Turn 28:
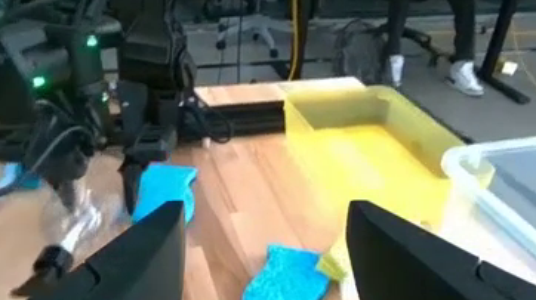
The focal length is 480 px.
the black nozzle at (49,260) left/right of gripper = left
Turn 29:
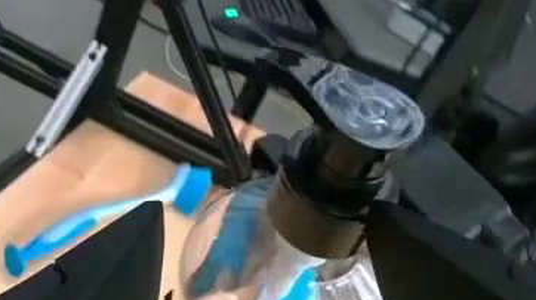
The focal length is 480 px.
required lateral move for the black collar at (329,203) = right
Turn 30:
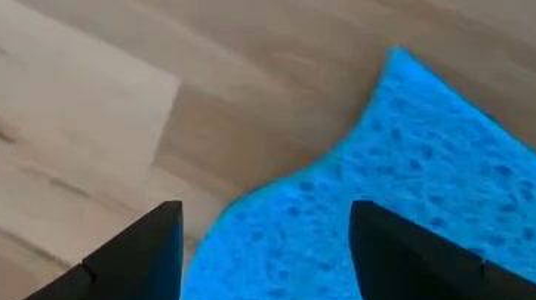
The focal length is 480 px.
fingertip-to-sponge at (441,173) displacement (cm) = 5 to the right / 0 up / 2 forward
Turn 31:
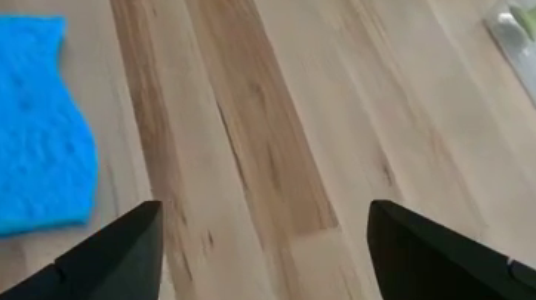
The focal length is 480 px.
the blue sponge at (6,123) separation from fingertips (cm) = 15
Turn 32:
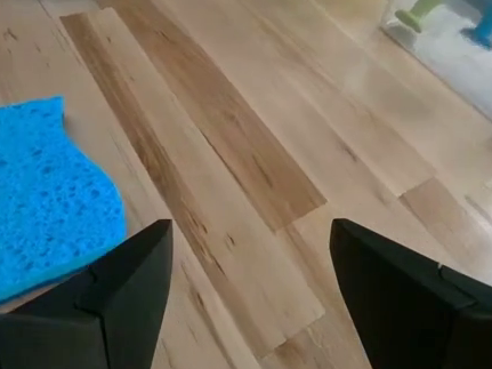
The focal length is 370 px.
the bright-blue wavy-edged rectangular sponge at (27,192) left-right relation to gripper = left
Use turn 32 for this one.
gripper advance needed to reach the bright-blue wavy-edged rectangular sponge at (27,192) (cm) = 7
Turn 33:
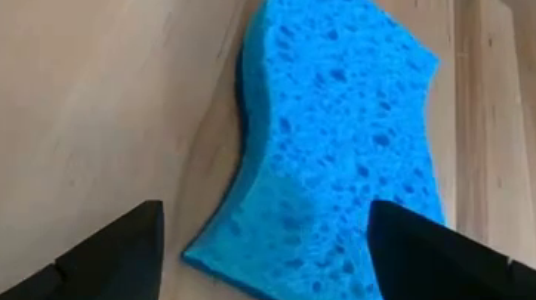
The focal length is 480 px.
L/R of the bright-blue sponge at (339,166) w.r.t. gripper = right
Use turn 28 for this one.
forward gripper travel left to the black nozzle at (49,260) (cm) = 28
